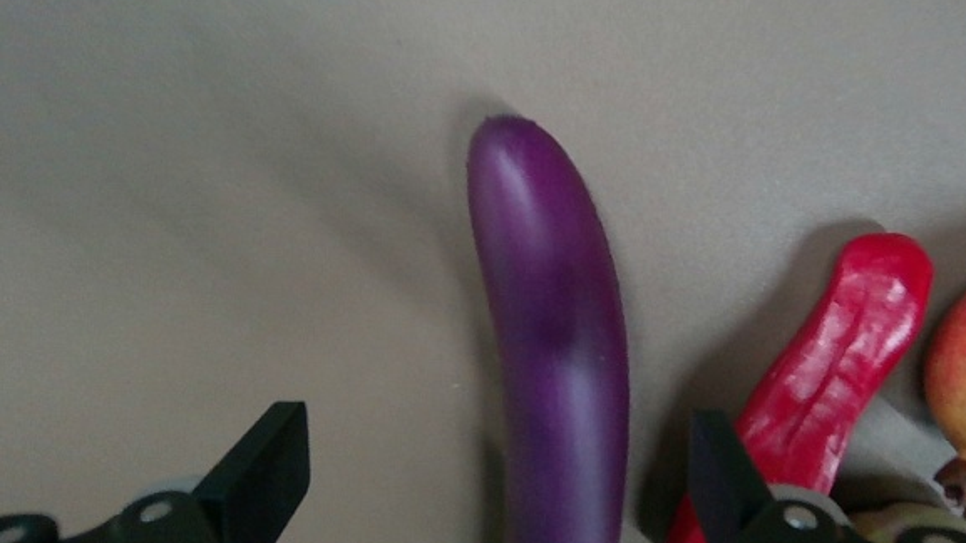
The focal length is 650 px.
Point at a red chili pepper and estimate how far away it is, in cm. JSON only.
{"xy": [797, 419], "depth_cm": 19.8}
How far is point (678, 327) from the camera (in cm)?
22.2
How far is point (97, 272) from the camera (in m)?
0.224
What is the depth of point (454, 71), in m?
0.210
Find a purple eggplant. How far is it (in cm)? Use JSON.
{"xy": [541, 242], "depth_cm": 18.1}
